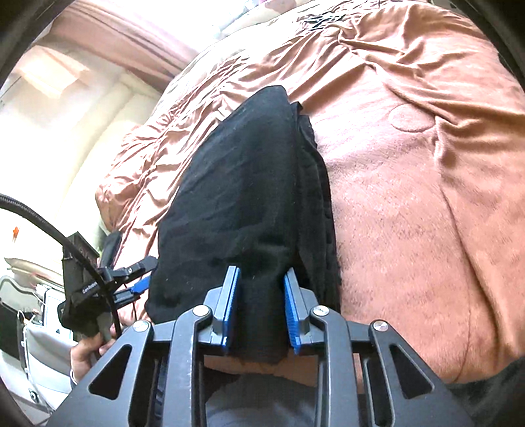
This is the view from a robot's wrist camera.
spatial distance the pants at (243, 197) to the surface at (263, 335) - 101 mm
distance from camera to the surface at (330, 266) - 156 mm
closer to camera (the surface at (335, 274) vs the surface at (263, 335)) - the surface at (263, 335)
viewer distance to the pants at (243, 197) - 161 mm
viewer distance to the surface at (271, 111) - 211 mm
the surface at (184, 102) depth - 906 mm
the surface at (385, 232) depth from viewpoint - 161 mm
